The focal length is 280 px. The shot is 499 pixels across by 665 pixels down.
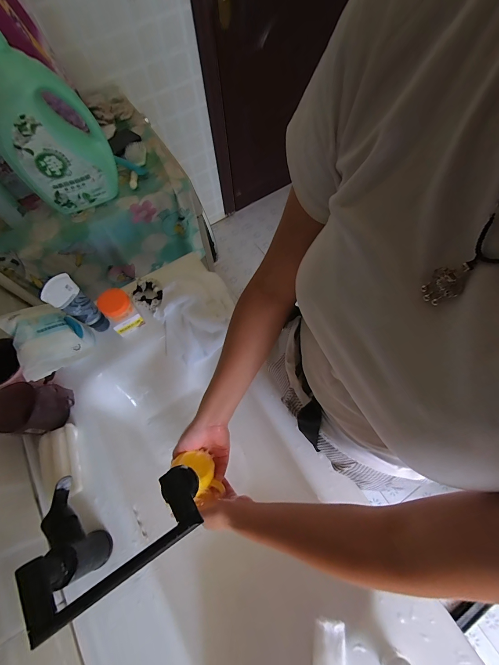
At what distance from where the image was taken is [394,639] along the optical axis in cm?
41.1

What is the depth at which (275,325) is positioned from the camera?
0.405m

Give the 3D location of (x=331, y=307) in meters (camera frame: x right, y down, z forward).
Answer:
(0.068, -0.021, 0.237)

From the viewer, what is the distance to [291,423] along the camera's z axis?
21.11 inches

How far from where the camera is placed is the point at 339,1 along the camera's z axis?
122.5cm

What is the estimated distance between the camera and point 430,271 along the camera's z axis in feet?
0.578

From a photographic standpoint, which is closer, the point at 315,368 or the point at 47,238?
the point at 315,368

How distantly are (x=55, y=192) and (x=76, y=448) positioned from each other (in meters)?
0.641

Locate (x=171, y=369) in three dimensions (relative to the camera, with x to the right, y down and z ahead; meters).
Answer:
(-0.181, 0.086, 0.666)

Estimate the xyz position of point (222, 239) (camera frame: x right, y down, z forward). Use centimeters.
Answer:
(-17.2, -60.1, 184.4)

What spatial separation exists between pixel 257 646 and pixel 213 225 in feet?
5.983

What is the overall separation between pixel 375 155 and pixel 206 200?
5.434 feet

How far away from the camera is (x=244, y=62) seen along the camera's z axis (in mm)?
1191

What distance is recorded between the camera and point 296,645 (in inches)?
16.92

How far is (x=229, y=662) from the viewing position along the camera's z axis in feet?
1.392

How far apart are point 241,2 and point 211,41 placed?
0.489 ft

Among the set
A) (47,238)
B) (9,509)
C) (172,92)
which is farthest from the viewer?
(172,92)

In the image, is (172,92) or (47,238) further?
(172,92)

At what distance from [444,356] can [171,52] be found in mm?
1463

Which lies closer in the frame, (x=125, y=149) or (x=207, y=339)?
(x=207, y=339)

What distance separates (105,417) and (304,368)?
450 millimetres

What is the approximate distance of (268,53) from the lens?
4.068ft

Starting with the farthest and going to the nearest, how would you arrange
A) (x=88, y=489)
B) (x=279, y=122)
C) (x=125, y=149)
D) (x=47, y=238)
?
1. (x=279, y=122)
2. (x=125, y=149)
3. (x=47, y=238)
4. (x=88, y=489)
